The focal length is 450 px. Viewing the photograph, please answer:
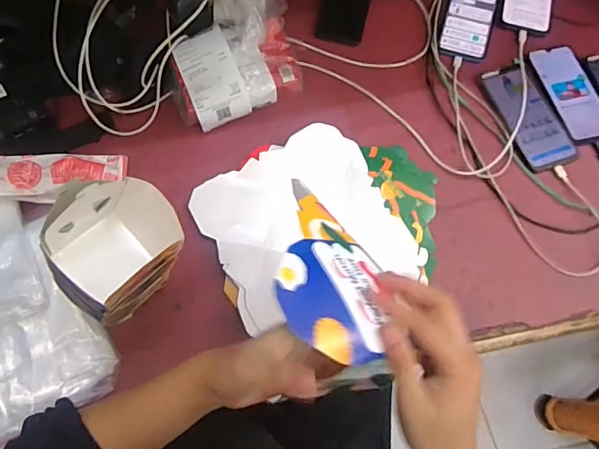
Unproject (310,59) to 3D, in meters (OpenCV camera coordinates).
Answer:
(0.015, -0.273, 0.735)

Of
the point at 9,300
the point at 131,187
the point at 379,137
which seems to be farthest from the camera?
the point at 379,137

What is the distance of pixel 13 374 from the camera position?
0.52 meters

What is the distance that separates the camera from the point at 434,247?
0.69 meters

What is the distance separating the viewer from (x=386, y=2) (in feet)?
2.55

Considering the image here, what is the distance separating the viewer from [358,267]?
373 millimetres

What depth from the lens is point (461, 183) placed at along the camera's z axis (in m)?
0.71

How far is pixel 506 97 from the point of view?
74.3 centimetres

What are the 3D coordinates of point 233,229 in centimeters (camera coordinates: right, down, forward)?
(-9.6, 0.5, 63.0)

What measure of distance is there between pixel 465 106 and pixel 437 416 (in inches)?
21.11

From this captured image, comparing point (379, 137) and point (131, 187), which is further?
point (379, 137)

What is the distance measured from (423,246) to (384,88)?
258mm

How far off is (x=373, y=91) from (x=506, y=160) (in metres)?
0.21

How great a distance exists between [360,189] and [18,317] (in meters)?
0.49

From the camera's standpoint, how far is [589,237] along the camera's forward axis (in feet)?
2.35

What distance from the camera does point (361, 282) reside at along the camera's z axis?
36.0cm

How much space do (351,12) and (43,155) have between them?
21.06 inches

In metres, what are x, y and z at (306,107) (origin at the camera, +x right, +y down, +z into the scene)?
(0.007, -0.185, 0.708)

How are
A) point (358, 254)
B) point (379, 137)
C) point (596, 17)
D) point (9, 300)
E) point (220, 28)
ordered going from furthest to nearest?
1. point (596, 17)
2. point (379, 137)
3. point (220, 28)
4. point (9, 300)
5. point (358, 254)

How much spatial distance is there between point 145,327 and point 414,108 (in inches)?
20.52

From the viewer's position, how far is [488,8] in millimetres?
790

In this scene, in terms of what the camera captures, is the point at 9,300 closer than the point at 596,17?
Yes

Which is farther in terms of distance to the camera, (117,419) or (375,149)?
(375,149)
